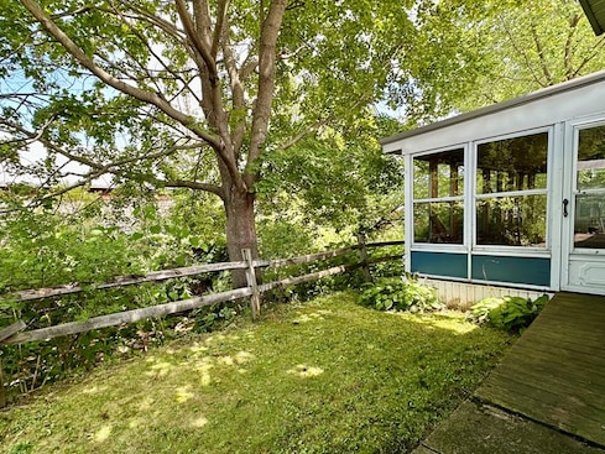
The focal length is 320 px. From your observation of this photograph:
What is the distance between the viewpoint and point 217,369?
3132 millimetres

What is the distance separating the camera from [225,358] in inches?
134

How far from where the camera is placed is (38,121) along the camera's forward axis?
13.8 ft

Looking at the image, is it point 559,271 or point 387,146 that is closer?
point 559,271

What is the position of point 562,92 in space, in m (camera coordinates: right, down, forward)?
(2.99, -1.55, 4.11)

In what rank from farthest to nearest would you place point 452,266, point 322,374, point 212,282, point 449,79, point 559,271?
1. point 449,79
2. point 212,282
3. point 452,266
4. point 559,271
5. point 322,374

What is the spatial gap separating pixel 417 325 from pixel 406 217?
2.10m

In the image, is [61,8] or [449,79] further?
[449,79]

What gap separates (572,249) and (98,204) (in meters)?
6.67

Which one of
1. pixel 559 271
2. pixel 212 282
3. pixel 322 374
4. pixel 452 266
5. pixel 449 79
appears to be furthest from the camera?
pixel 449 79

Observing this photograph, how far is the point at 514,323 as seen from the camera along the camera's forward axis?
4036mm

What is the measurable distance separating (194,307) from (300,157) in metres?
2.72

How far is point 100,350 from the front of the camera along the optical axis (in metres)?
3.31

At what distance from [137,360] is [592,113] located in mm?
5779

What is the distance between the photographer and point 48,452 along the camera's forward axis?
193 centimetres

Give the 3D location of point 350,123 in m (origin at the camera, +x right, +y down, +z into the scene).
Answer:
(1.00, -2.23, 7.18)

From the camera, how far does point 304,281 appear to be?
18.3 ft

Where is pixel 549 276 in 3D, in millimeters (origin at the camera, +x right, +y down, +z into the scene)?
(3052, 636, 4249)

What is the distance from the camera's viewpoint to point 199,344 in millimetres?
3799

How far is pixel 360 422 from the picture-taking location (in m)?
2.24

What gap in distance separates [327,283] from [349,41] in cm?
481

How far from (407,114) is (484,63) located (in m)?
2.47

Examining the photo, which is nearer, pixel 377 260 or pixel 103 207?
pixel 103 207
